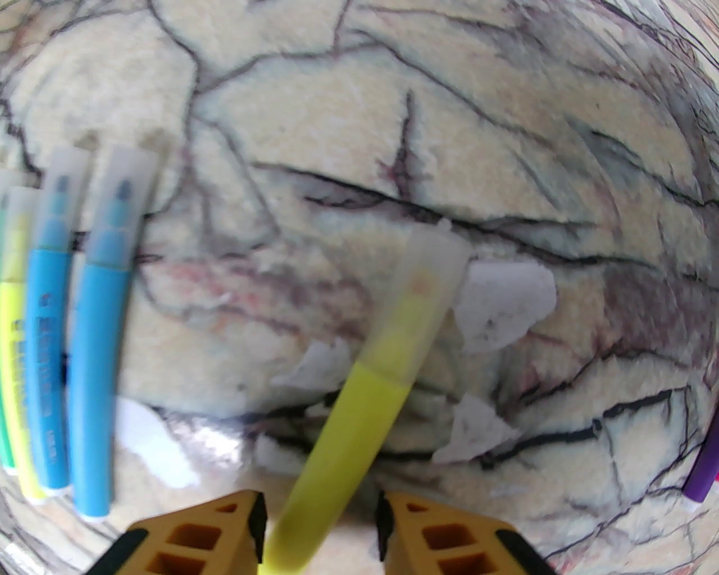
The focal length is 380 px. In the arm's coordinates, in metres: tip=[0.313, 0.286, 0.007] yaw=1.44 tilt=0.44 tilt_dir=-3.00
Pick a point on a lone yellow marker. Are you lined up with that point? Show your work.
Lone yellow marker: pixel (359, 404)
Spot straight below the gripper: (332, 478)
Offset right in the picture ≈ 0.006 m
Offset up in the picture ≈ 0.022 m
Picture right, in the arm's axes = (cos(yaw), sin(yaw)) = (cos(1.44), sin(1.44)) = (0.130, 0.991)
Picture up, in the arm's axes = (-sin(yaw), cos(yaw)) = (-0.991, 0.130)
Move = offset right · picture right + offset up · picture up = 0.006 · (0.130, 0.991) + 0.022 · (-0.991, 0.130) = (-0.021, 0.009) m
Goal = tip + move = (0.313, 0.286) + (-0.021, 0.009) = (0.292, 0.295) m
Distance to move = √((-0.021)² + 0.009²) = 0.023 m
Lined up (within 0.02 m)? 0.023 ≥ 0.02, so no
